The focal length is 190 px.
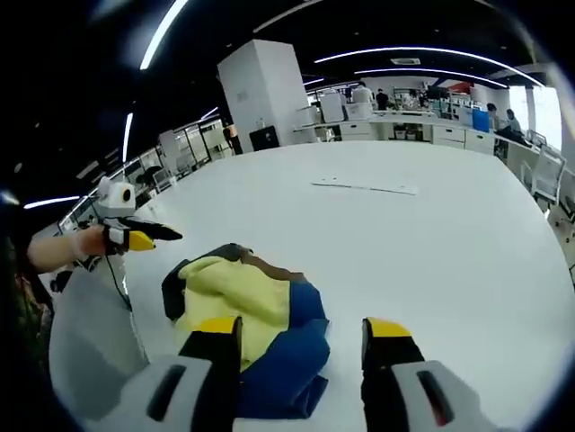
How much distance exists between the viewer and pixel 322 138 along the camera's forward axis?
9.714 feet

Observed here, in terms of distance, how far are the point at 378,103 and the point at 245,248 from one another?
559.8cm

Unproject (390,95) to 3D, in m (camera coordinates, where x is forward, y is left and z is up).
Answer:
(4.177, -2.792, 4.069)

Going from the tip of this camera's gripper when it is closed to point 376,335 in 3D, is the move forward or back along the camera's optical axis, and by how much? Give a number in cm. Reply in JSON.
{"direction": "back", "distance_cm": 4.7}

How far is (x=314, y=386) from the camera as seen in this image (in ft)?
0.442

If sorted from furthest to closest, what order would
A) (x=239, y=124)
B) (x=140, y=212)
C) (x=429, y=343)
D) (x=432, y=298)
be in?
(x=239, y=124), (x=140, y=212), (x=432, y=298), (x=429, y=343)

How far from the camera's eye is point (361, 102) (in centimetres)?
184.0

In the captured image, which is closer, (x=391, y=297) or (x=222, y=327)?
(x=222, y=327)

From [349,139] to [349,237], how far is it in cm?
220.0

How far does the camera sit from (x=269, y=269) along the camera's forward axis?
0.787ft

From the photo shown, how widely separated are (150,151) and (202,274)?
625.0 cm

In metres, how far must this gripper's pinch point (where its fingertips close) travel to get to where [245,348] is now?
0.103

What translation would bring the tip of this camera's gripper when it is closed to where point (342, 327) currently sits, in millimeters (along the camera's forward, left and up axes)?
(63, -39, -55)

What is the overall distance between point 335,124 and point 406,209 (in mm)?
2195

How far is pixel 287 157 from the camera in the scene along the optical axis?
88.5 centimetres

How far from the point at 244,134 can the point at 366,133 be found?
2.020 metres

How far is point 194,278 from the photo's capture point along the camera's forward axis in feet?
0.689

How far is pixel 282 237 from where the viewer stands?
359 millimetres

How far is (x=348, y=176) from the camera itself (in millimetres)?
520

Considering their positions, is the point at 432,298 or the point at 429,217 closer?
the point at 432,298

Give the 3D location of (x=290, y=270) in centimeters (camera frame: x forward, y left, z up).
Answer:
(28.4, 1.2, -6.2)

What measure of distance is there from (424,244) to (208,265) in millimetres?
318

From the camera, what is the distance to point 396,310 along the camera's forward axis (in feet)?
0.609

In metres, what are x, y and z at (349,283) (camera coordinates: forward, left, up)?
(0.239, -0.067, -0.071)

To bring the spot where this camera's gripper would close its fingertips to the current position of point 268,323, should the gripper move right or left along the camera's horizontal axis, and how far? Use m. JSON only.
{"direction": "left", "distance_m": 0.043}

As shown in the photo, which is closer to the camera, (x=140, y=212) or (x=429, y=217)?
(x=429, y=217)

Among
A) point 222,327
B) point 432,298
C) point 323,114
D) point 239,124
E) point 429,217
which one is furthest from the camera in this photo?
point 239,124
